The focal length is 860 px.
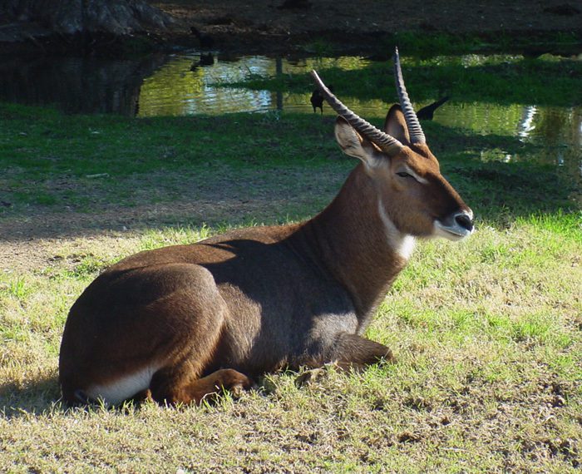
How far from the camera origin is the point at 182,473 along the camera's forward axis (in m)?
3.75

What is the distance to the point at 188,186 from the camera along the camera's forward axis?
28.7 ft

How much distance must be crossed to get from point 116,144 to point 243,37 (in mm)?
12801

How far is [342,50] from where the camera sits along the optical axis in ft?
69.9

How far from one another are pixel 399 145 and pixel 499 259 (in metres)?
2.10

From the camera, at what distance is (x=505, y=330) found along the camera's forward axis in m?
5.34

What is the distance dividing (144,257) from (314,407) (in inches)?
51.2

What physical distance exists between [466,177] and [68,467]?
20.6 feet

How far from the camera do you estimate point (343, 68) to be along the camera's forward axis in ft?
58.6

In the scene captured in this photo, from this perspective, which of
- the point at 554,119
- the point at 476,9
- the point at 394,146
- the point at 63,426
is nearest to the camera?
the point at 63,426

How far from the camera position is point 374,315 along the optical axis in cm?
536

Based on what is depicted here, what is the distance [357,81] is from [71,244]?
917cm

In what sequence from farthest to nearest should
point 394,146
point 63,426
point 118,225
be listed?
point 118,225 → point 394,146 → point 63,426

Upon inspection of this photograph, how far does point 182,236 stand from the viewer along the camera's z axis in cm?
702

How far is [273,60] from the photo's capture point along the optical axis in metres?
19.8

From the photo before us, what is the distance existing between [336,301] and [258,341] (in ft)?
1.86

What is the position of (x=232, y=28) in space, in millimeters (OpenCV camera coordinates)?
(-1576, -5601, 23219)

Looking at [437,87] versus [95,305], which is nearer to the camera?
[95,305]

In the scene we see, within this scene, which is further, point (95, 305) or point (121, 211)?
point (121, 211)

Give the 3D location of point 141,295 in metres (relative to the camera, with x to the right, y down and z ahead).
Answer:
(-0.76, 0.30, 4.39)

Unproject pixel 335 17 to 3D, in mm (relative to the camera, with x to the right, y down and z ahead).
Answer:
(1250, -6157, 24266)

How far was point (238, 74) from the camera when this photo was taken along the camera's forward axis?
17.6 m

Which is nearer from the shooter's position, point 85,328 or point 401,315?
point 85,328
